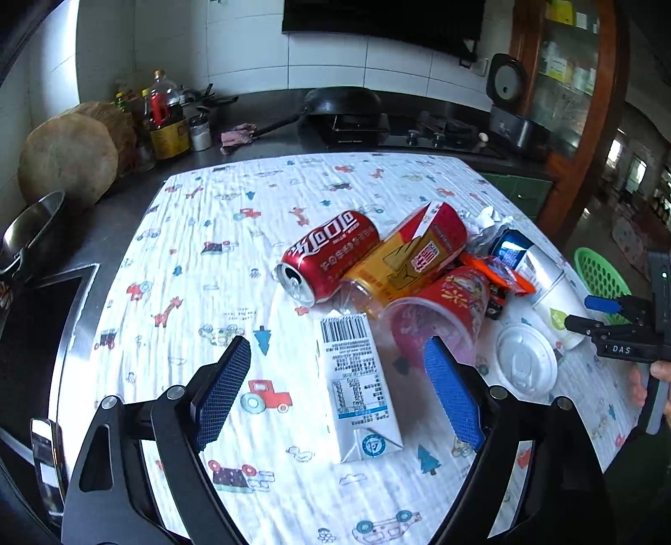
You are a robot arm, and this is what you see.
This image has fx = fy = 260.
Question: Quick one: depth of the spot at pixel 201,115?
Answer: 603 millimetres

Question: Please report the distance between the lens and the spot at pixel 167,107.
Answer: 505 millimetres

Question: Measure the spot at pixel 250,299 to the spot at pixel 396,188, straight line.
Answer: 343 millimetres

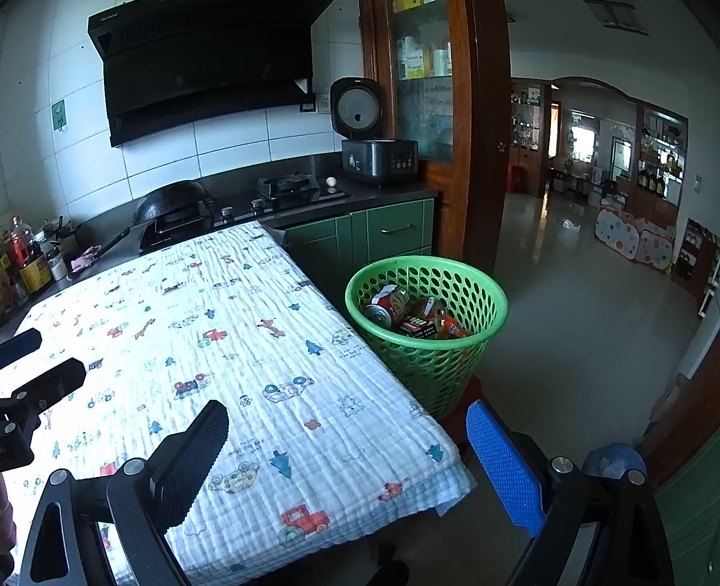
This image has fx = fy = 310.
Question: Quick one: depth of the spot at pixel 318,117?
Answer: 1303 millimetres

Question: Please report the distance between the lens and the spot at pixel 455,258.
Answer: 1272 millimetres

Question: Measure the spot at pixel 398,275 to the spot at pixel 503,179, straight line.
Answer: 914 millimetres

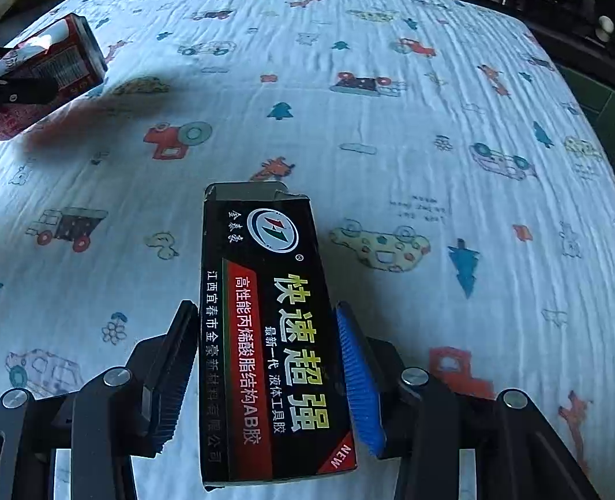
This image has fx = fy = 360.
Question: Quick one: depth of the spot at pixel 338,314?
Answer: 114 millimetres

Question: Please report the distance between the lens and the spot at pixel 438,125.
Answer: 226 millimetres

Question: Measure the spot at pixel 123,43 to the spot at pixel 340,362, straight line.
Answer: 370 millimetres

